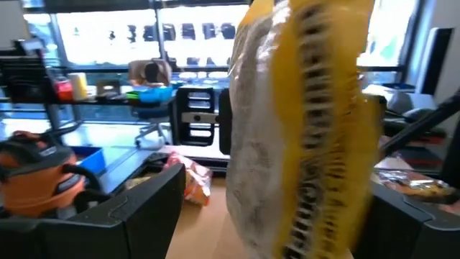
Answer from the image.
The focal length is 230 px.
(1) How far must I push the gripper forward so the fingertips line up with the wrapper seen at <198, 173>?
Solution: 0.369 m more.
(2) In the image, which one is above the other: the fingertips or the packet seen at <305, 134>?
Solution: In the image, the packet seen at <305, 134> is above the fingertips.
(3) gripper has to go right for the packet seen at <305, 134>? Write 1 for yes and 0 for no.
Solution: 1
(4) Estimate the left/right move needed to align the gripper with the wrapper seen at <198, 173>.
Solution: 0.088 m left.
